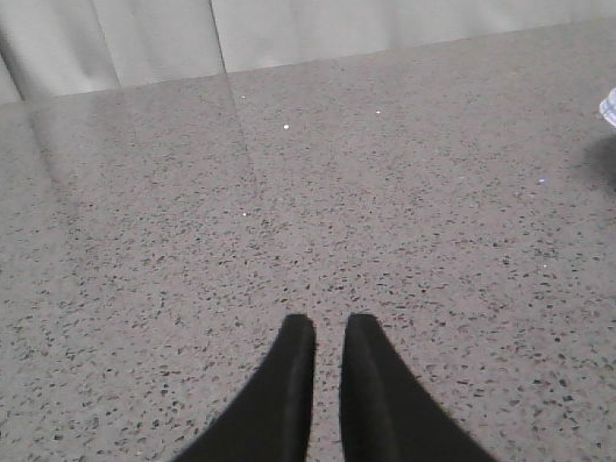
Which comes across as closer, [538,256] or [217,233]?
[538,256]

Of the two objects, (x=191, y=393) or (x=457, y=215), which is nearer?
(x=191, y=393)

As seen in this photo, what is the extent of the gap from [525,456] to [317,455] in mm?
62

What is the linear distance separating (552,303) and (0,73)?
1.996 ft

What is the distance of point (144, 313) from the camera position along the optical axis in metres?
0.264

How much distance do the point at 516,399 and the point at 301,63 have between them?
0.475m

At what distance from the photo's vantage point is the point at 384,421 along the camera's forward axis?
7.8 centimetres

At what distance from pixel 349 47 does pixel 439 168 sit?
295mm

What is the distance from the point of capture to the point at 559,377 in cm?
19.2

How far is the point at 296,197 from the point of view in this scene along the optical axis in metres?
0.337

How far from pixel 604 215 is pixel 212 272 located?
0.617 feet

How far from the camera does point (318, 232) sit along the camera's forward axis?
11.74 inches

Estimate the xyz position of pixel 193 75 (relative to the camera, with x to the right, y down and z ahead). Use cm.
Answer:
(-12.1, -16.6, 60.7)

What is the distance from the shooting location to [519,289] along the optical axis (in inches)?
9.16

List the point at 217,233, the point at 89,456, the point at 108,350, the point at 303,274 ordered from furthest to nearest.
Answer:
the point at 217,233, the point at 303,274, the point at 108,350, the point at 89,456

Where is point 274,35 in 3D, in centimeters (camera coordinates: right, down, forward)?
(-3.5, -20.1, 58.2)

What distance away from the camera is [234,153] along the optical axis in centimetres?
41.2

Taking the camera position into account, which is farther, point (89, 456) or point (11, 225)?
point (11, 225)

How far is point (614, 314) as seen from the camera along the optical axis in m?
0.212

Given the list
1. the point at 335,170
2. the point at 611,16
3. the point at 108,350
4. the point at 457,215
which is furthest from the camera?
the point at 611,16

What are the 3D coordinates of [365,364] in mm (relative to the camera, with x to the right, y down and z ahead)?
(9, 21, 93)

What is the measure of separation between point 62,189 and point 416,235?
10.21 inches

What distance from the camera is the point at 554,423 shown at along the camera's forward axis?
17.8 cm
